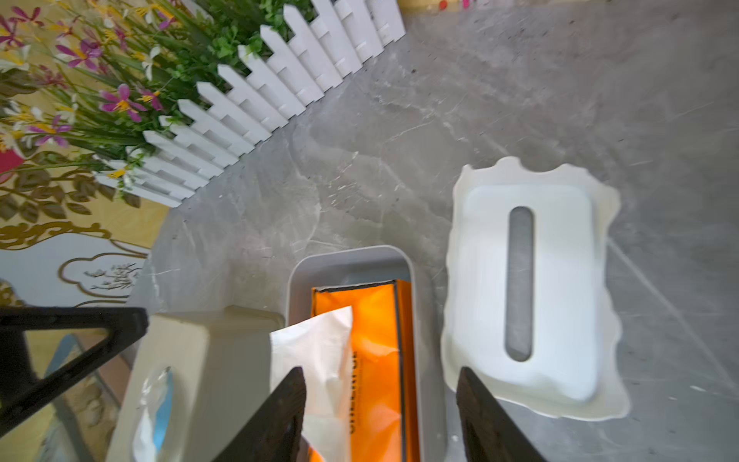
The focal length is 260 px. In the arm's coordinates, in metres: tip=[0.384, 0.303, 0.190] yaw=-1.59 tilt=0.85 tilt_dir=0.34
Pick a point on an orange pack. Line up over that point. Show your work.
Orange pack: at (383, 417)
Where the gripper would land: (448, 344)
Gap right in the picture ≈ -0.039 m
Gap up in the picture ≈ -0.043 m
Picture right, in the arm's axes = (cos(yaw), sin(yaw)) = (cos(-1.59), sin(-1.59)) = (-0.019, -1.000)
Picture up, in the arm's axes = (-sin(yaw), cos(yaw)) = (1.000, -0.019)
Move = gap right * picture right + gap up * picture up = -0.039 * (-0.019, -1.000) + (-0.043) * (1.000, -0.019) = (-0.042, 0.040) m
New position = tip + move = (0.384, 0.303) + (-0.042, 0.040) = (0.342, 0.343) m
Length of the move = sqrt((-0.042)^2 + 0.040^2) = 0.058 m
Lined up before moving (within 0.02 m)? 0.058 >= 0.02, so no
